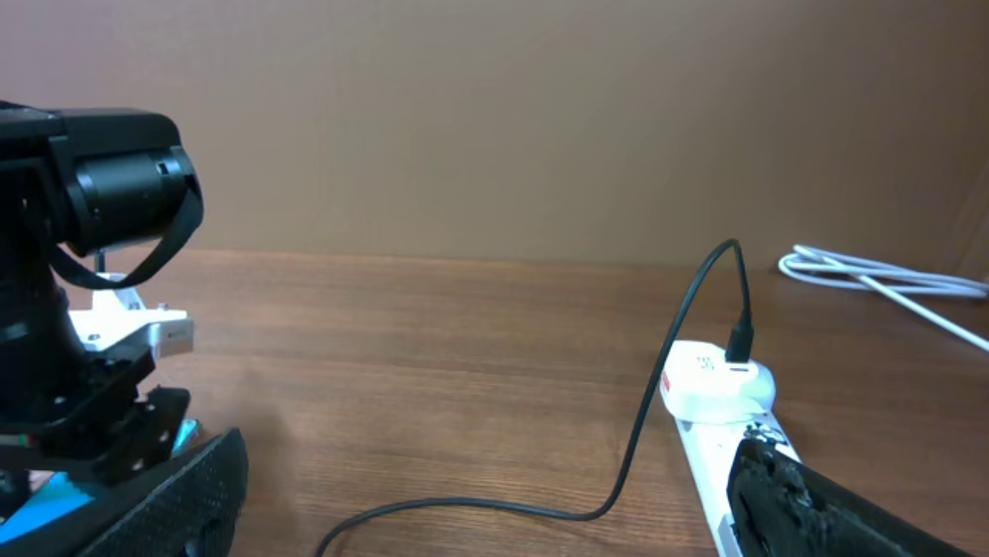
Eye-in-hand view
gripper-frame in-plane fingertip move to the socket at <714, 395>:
15 centimeters right / 13 centimeters down
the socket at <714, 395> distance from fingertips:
28 centimeters
